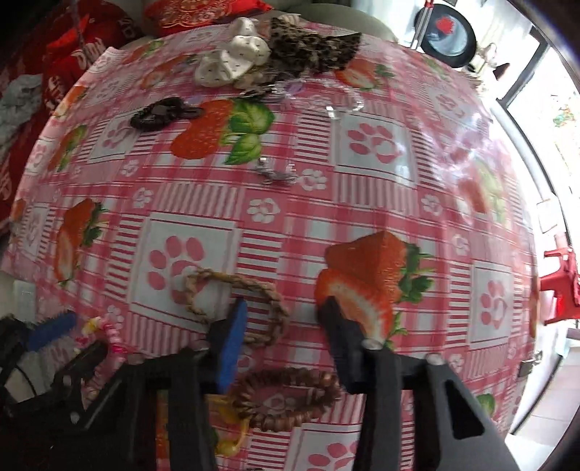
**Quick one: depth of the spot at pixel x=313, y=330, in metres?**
0.12 metres

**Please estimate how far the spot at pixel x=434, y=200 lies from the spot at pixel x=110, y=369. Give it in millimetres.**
287 millimetres

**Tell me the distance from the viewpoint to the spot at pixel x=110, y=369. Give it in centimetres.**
11 centimetres

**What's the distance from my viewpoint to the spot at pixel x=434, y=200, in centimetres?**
15 centimetres

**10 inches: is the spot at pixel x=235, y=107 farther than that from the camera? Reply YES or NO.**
NO

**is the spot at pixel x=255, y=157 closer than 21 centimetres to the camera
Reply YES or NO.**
YES

